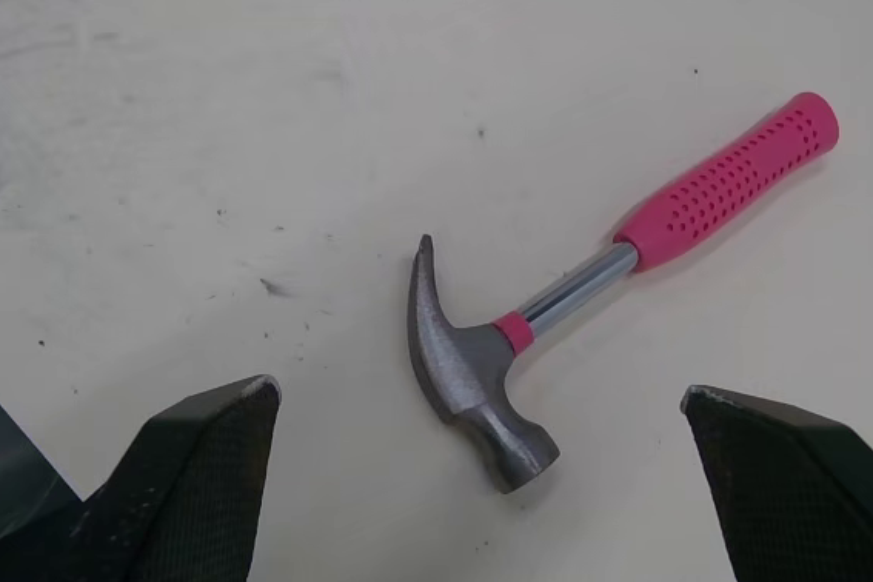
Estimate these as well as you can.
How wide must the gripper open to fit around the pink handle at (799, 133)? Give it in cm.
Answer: My estimate is 2.0 cm.
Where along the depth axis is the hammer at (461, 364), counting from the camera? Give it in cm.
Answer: Looks like 16.5 cm.
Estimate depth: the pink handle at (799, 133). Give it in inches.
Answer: About 8.2 in.
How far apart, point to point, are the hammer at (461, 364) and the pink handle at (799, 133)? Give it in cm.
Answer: 15.2 cm or so.
